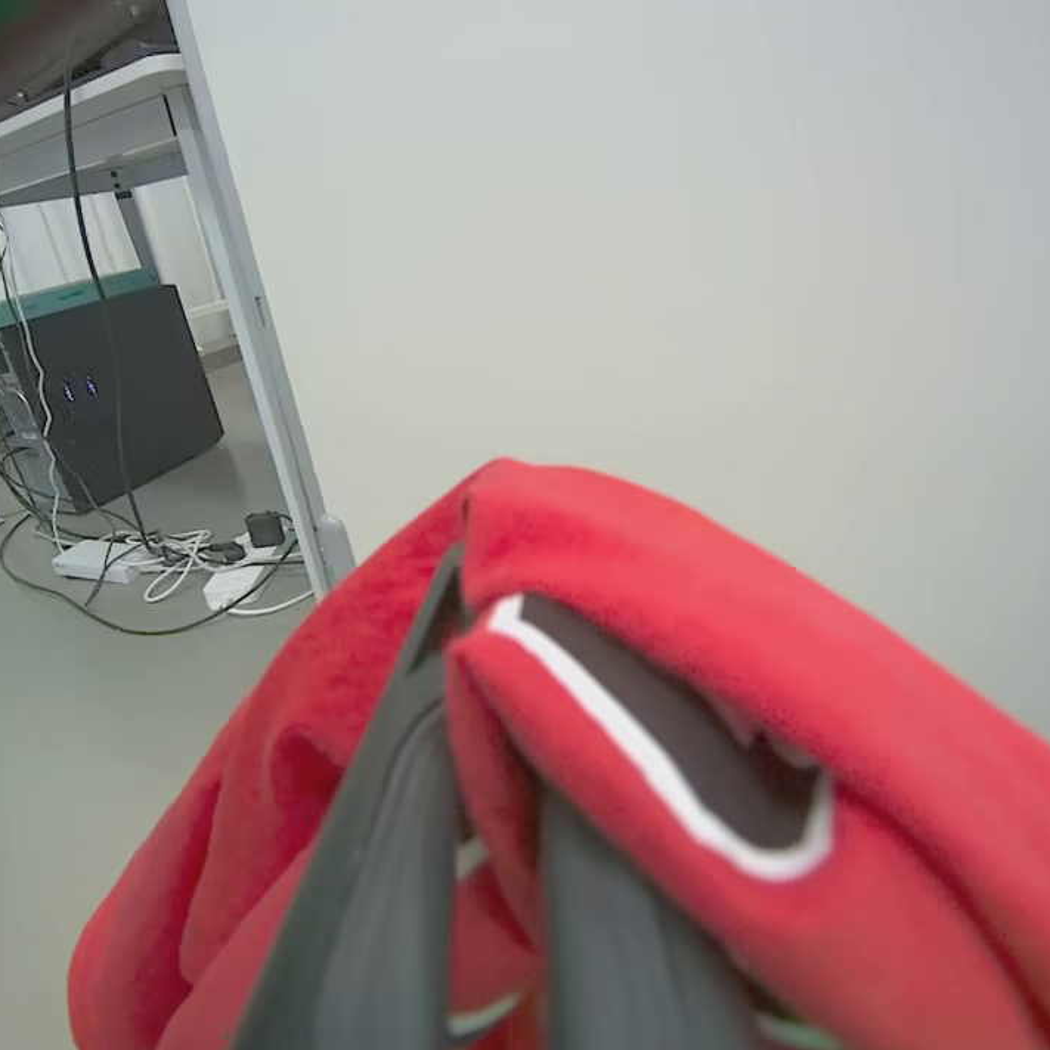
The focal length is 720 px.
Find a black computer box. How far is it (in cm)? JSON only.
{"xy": [175, 430], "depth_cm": 208.7}
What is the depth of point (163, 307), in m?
2.005
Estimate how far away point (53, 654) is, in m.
1.201
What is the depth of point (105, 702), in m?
1.056
